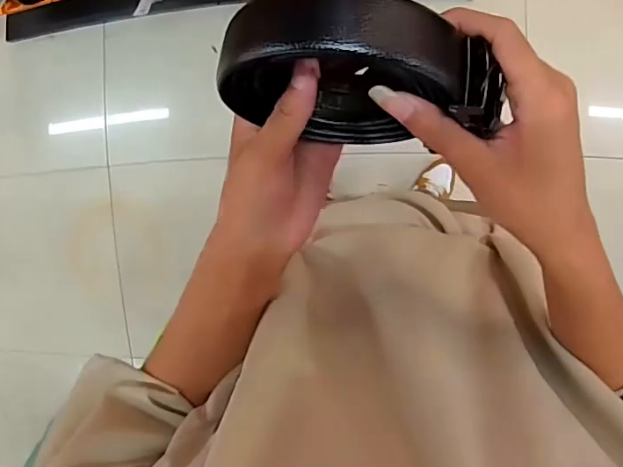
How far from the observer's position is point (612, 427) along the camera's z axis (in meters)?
0.285

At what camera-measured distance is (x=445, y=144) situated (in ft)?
0.860

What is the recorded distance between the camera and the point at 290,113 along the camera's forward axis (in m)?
0.281

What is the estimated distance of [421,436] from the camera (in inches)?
10.47

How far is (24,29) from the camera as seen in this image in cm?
138.6

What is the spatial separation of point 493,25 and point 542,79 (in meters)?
0.035

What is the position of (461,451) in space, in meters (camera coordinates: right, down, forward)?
(0.076, 0.112, 0.256)

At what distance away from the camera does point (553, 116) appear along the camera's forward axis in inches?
9.18

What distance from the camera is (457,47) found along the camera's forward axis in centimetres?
23.9

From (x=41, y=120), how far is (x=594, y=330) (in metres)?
1.597

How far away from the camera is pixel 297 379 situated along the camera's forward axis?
0.303 m

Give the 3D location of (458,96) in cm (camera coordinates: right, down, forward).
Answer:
(6.7, -6.4, 23.9)

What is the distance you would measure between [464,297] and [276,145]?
0.711 feet

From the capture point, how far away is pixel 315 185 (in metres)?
0.344

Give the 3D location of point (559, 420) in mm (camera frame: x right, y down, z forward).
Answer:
(148, 111, 287)
